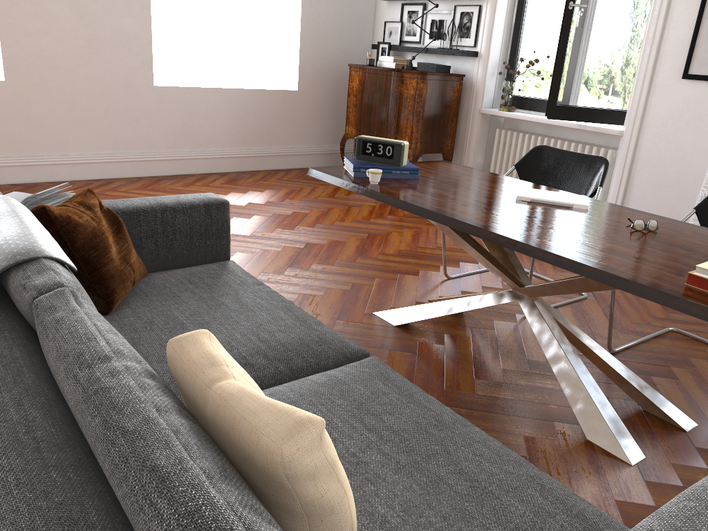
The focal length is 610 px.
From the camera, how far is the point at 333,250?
4.37 metres

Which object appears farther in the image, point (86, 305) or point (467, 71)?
point (467, 71)

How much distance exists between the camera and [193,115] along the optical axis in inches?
247

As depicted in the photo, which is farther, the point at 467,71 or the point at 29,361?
the point at 467,71

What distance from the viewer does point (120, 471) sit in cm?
90

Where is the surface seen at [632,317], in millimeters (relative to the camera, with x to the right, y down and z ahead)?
(1650, 226, 3626)

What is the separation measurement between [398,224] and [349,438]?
3.69 m

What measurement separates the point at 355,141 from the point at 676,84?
2.91m

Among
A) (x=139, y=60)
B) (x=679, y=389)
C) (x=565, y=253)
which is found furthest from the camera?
(x=139, y=60)

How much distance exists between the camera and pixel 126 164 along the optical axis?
6011mm

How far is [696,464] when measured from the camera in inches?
90.2

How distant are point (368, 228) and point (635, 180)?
7.23ft

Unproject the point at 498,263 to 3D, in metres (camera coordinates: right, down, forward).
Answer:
(0.68, -0.07, 2.87)

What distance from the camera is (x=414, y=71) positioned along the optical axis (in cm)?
588

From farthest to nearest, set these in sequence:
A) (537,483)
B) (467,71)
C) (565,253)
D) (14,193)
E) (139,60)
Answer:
(467,71) > (139,60) > (14,193) > (565,253) > (537,483)

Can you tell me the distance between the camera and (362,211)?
551 cm

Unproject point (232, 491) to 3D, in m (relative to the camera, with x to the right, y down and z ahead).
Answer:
(-0.17, 0.30, 0.85)

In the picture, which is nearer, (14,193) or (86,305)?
(86,305)

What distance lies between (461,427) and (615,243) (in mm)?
1020

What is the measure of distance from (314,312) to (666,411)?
1746 mm

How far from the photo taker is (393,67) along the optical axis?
6.39m

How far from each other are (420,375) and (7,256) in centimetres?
175

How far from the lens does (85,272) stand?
2.19 meters
